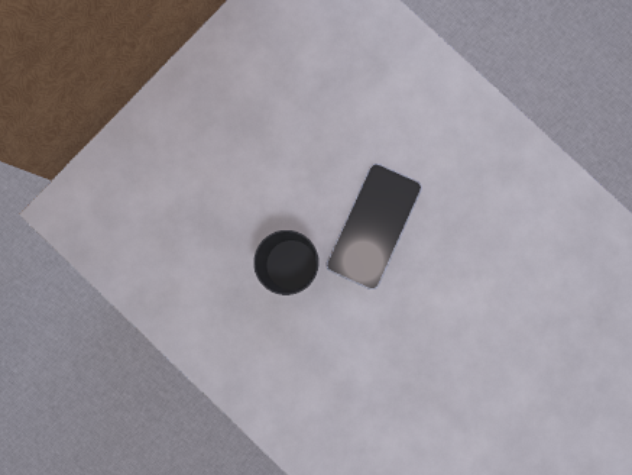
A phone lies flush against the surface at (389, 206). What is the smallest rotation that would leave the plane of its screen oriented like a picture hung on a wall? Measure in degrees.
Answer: 90
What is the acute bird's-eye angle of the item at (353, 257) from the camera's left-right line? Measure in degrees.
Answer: 66
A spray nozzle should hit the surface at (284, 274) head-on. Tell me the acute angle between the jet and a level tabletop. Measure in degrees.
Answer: 90
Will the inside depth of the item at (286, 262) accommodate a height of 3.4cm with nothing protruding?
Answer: yes
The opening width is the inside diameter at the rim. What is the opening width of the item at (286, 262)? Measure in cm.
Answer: 7.2
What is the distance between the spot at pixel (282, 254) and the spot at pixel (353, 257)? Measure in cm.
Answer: 9.0
